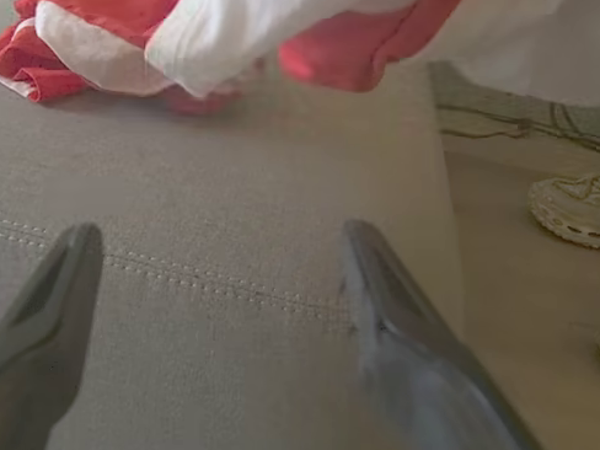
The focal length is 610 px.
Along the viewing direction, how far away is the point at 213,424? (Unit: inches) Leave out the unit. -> 14.4
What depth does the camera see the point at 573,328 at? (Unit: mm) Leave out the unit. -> 951
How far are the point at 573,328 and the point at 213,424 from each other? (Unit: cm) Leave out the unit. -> 74.1
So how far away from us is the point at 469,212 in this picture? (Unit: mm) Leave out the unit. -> 1159
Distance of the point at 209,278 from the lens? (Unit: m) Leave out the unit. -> 0.346
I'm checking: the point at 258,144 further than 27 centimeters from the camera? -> yes
